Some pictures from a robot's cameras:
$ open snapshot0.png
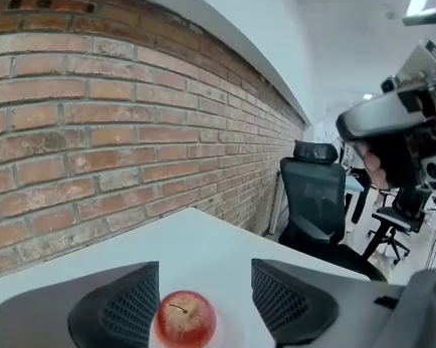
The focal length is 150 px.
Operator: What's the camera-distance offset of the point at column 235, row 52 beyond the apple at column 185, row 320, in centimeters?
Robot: It's 54.0 cm farther away.
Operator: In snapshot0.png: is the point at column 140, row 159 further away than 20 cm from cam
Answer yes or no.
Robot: yes
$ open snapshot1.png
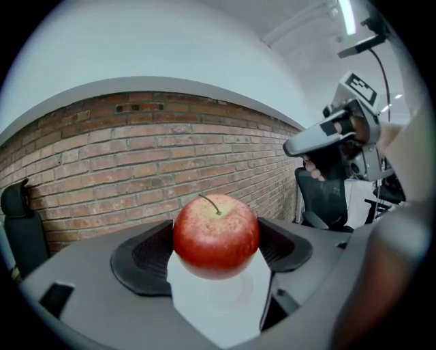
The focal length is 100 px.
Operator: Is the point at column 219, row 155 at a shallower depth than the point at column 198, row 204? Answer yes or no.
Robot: no
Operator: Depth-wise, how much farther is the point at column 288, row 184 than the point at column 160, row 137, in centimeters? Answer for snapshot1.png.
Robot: 67.4 cm.
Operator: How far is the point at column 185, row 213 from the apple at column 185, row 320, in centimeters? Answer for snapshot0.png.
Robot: About 40.6 cm apart.
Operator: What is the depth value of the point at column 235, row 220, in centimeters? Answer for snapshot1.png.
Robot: It's 6.7 cm away.
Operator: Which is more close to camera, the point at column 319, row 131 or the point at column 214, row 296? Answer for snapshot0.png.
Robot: Going with the point at column 214, row 296.
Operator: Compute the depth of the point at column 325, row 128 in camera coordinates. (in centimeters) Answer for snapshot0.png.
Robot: The camera is 309.5 cm from the point at column 325, row 128.
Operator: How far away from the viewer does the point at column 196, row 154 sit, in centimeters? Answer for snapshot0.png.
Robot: The point at column 196, row 154 sits about 56.4 cm away.
